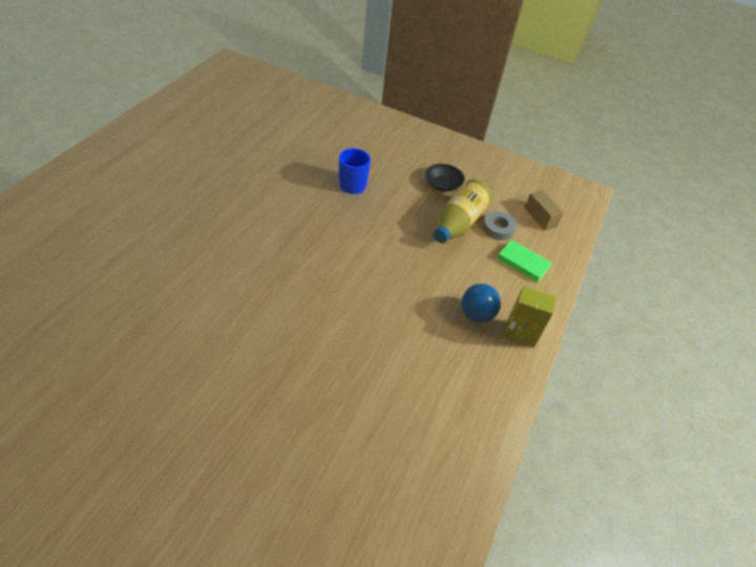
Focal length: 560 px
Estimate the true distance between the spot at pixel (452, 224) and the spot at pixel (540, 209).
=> Approximately 21 centimeters.
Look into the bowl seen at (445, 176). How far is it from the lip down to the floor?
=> Approximately 2 centimeters.
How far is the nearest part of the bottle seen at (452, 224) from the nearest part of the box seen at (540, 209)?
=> Approximately 8 centimeters.
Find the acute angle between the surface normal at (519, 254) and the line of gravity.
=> Approximately 0 deg.
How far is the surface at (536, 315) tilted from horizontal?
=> Approximately 90 deg.
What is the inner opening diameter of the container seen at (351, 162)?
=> Approximately 6 centimeters.
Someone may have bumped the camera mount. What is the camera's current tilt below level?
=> Approximately 50 deg.
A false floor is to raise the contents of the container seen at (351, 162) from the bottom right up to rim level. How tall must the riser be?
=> Approximately 6 centimeters.
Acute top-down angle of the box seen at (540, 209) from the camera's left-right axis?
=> Approximately 64 deg.
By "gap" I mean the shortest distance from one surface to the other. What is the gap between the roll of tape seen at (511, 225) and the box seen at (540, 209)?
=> Approximately 6 centimeters.
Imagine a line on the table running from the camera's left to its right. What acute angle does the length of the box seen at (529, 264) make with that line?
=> Approximately 38 deg.
